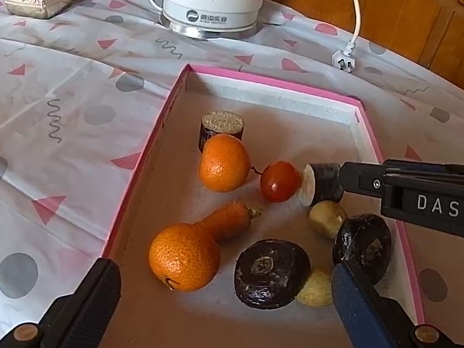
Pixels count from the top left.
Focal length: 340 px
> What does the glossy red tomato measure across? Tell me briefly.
To grasp the glossy red tomato, the gripper must open about 1.2 inches.
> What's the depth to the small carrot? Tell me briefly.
The camera sees the small carrot at a depth of 8.4 inches.
